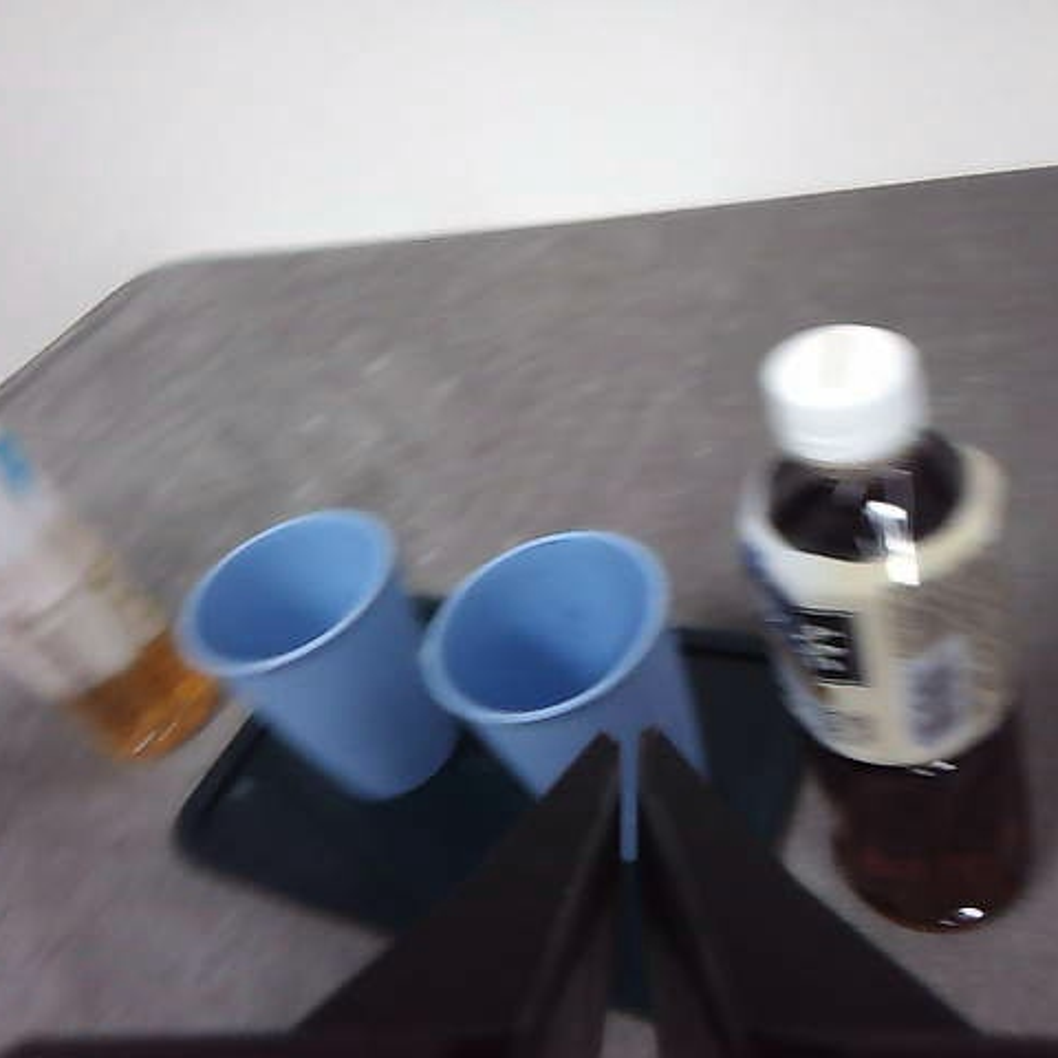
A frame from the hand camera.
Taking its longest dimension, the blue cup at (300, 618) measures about 4.6in.
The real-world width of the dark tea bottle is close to 2.3in.
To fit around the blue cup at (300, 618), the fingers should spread 2.8in.
